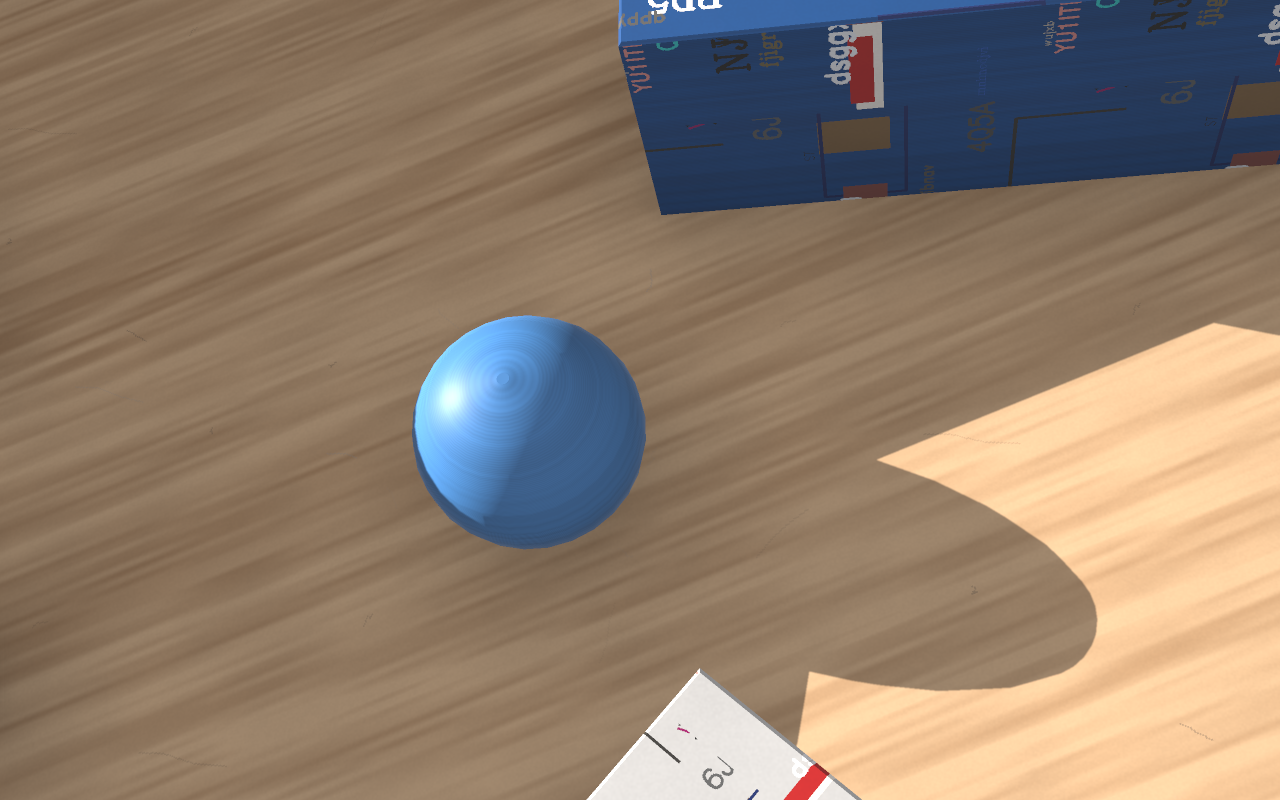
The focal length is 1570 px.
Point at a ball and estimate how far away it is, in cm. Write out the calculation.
Position in the image: (528, 432)
Edge pixels: (477, 536), (580, 328)
Apparent span = √((580 − 477)² + (536 − 328)²) = 232 px
Actual span ≈ 5.5 cm
Depth = focal length × actual span / apparent span = 1570 × 5.5 / 232 = 37.2 cm
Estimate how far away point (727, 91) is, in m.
0.390
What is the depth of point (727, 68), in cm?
38.2
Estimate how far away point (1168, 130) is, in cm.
40.4
